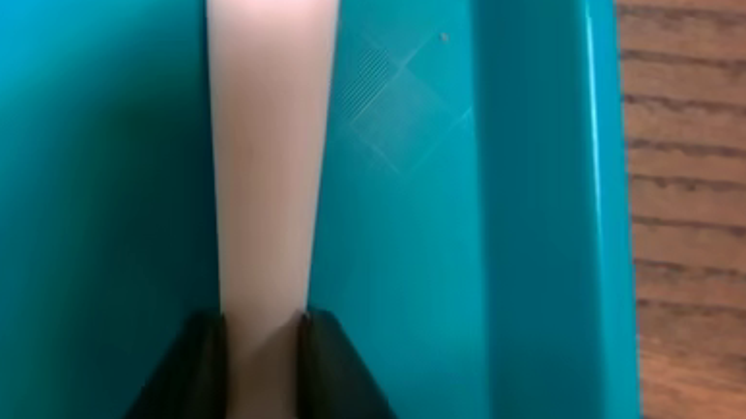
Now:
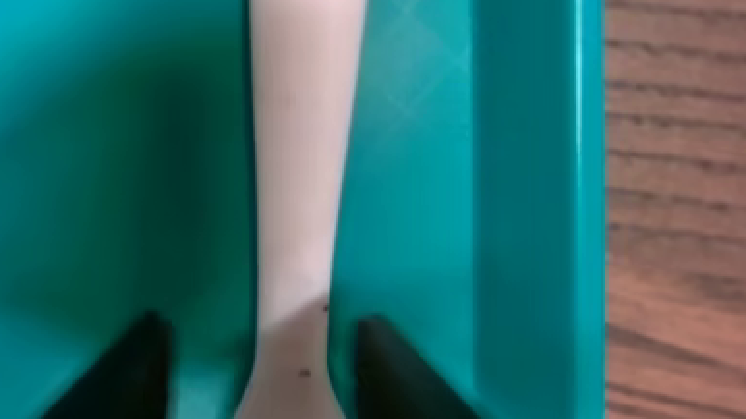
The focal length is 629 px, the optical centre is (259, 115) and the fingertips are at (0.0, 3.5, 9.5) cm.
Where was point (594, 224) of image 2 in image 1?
[622, 301]
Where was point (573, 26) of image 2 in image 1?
[585, 78]
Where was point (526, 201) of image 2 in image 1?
[544, 279]
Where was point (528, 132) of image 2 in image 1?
[542, 200]
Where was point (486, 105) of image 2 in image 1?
[492, 169]
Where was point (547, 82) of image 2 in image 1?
[563, 144]
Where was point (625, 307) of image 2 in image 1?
[659, 396]
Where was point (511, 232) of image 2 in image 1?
[527, 314]
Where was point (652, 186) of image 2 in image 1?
[681, 256]
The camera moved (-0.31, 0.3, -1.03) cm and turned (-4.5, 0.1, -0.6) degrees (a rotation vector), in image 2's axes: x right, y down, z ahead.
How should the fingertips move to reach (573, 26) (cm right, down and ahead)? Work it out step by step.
Same point in image 1: (585, 78)
Lens distortion: small
Without the rotation = (585, 78) rotated by (4.5, -0.1, 0.6) degrees = (587, 32)
Shift in x = 587 − 573 = 14 px
Pixels from centre = 587 − 259 = 328 px
Depth = (focal length × move right − pixels from centre × move ahead) / shift = (629 × (-0.31) − 328 × (-1.03)) / 14 = (-194.99 − (-337.84)) / 14 = 142.85 / 14 = 10.2 cm
Right of the camera = (x − centre x) × depth / focal length = (573 − 259) × 10.2 / 629 = 5.1 cm
Down from the camera = (y − centre y) × depth / focal length = (26 − 115) × 10.2 / 629 = -1.4 cm
From the fingertips = (right, down, depth) − fingertips = (5.1, -1.4, 10.2) − (0.0, 3.5, 9.5) = (5.1, -4.9, 0.7) cm
Would closing now pinch that exact spot? no
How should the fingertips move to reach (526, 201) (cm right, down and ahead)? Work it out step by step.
Same point in image 1: (544, 279)
Lens distortion: small
Without the rotation = (544, 279) rotated by (4.5, -0.1, 0.6) degrees = (536, 230)
Shift in y = 230 − 201 = 29 px
Pixels from centre = 230 − 115 = 115 px
Depth = (focal length × move down − pixels from centre × move ahead) / shift = (629 × 0.3 − 115 × (-1.03)) / 29 = (188.7 − (-118.45)) / 29 = 307.15 / 29 = 10.6 cm
Right of the camera = (x − centre x) × depth / focal length = (526 − 259) × 10.6 / 629 = 4.5 cm
Down from the camera = (y − centre y) × depth / focal length = (201 − 115) × 10.6 / 629 = 1.4 cm
From the fingertips = (right, down, depth) − fingertips = (4.5, 1.4, 10.6) − (0.0, 3.5, 9.5) = (4.5, -2.1, 1.1) cm
Would closing now pinch that exact spot? no
